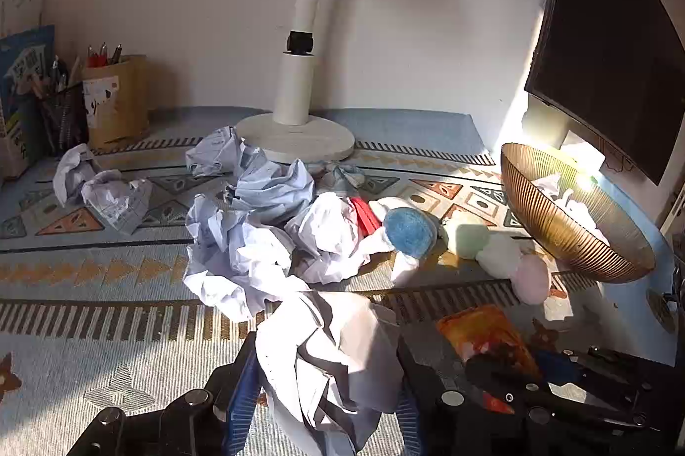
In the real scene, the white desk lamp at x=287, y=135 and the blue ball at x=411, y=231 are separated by 23.8 centimeters, point to point.
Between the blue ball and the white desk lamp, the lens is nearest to the blue ball.
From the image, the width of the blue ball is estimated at 3.7 centimeters.
